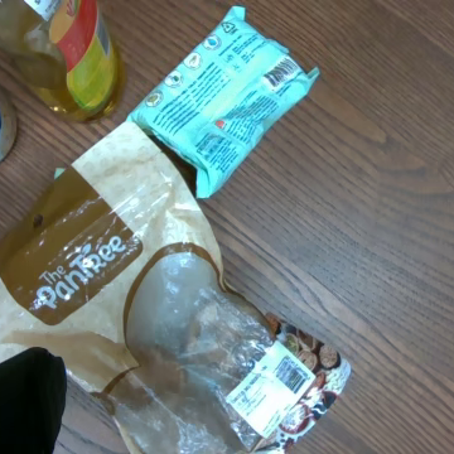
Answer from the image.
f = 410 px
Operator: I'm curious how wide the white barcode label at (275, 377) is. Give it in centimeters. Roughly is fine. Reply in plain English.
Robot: The span of the white barcode label at (275, 377) from edge to edge is 5 cm.
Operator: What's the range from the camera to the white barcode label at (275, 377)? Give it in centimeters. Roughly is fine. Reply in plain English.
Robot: The white barcode label at (275, 377) has a depth from the camera of 25 cm.
